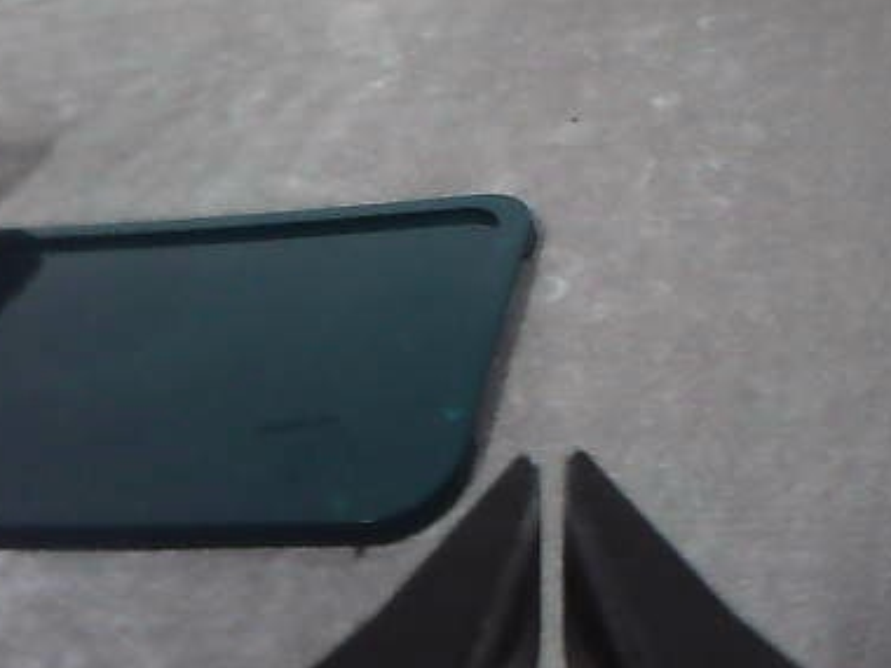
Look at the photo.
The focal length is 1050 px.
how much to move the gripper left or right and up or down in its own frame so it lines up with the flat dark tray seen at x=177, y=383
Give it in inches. 4.8 inches to the left; 3.9 inches down
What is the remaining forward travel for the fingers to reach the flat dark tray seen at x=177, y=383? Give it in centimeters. approx. 20.4 centimeters
